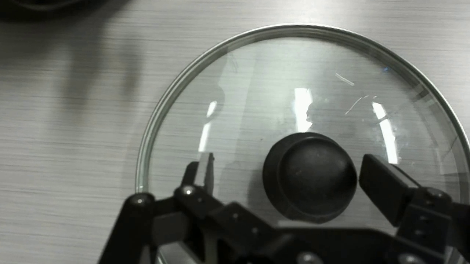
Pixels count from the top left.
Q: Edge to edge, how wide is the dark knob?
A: 2 inches
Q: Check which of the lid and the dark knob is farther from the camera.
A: The lid
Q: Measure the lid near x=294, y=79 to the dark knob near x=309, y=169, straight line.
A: 4 inches
